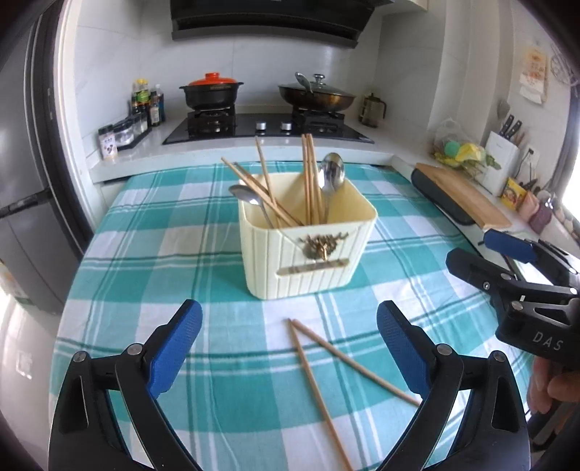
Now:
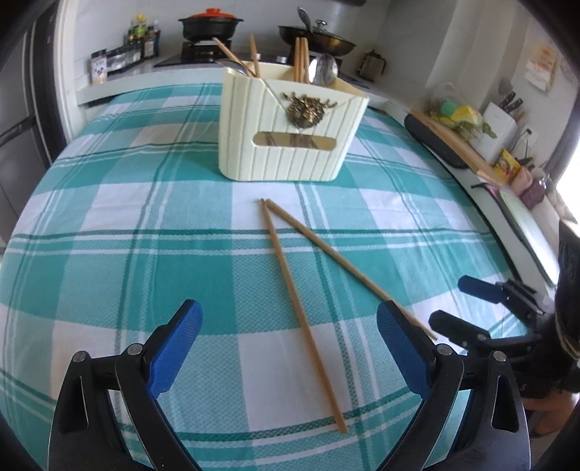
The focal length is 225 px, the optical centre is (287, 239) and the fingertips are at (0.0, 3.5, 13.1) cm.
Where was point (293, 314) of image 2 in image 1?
[319, 412]
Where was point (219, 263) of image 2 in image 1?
[262, 380]
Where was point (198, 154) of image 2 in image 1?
[226, 268]
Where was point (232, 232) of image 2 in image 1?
[268, 353]
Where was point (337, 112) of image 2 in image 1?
[348, 239]
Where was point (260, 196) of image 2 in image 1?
[286, 315]
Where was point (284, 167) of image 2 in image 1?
[304, 285]
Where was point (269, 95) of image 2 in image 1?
[287, 241]
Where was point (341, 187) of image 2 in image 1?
[355, 288]
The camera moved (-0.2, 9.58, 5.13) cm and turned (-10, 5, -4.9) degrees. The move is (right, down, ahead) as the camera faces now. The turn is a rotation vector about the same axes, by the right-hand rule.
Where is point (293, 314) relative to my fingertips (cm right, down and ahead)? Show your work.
Match in image 1: (319, 412)
Lens distortion: too large to triangulate
Depth: about 17.3 cm
Right of the camera: about 0.4 cm
Down from the camera: about 6.0 cm
Offset = (right, down, depth) - fingertips = (0.4, 6.0, 17.3) - (0.0, 3.5, 13.1) = (0.4, 2.5, 4.2) cm
Between the fingers? no
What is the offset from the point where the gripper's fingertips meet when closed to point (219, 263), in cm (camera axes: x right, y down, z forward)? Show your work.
Match in image 1: (262, 380)
Lens distortion: too large to triangulate
Depth: about 18.7 cm
Right of the camera: about -5.9 cm
Down from the camera: about 2.0 cm
Offset = (right, down, depth) - fingertips = (-5.9, 2.0, 18.7) - (0.0, 3.5, 13.1) = (-5.9, -1.5, 5.6) cm
Between the fingers? no
